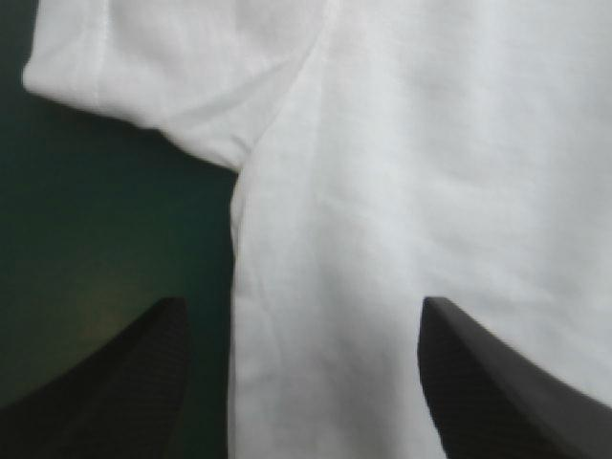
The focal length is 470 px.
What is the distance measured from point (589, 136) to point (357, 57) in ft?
0.264

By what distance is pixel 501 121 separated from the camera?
158 mm

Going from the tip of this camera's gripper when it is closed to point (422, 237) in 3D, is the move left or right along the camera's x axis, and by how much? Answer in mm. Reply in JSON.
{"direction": "right", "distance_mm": 38}

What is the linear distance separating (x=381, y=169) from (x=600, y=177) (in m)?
0.071

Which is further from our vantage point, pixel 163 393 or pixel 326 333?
pixel 326 333

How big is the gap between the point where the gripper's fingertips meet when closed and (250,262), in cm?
4.0

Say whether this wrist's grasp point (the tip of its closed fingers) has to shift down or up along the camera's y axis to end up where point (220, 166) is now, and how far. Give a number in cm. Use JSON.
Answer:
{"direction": "up", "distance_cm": 4.5}

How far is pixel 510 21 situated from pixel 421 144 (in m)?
0.052

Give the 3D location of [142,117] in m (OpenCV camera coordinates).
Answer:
(-0.053, -0.029, 0.157)

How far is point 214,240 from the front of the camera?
0.516 ft

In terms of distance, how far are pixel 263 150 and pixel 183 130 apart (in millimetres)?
27

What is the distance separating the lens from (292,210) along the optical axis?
158mm

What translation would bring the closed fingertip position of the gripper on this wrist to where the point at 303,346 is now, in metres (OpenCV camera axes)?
(-0.001, 0.014, 0.034)

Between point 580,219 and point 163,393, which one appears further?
point 580,219

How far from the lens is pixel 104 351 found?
0.089 metres

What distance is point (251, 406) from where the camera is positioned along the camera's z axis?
0.494ft

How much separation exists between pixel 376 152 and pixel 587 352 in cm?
9.1

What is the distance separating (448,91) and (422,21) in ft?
0.086

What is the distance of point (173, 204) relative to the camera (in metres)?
0.158

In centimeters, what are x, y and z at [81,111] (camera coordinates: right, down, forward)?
(-7.5, -3.2, 16.2)

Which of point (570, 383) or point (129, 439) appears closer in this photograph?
point (129, 439)

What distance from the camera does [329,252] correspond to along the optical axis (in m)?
0.153

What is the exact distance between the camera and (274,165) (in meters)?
0.159

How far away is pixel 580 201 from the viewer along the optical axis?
6.07 inches

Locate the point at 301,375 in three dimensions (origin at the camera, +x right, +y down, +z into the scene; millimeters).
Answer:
(0, 55, 153)
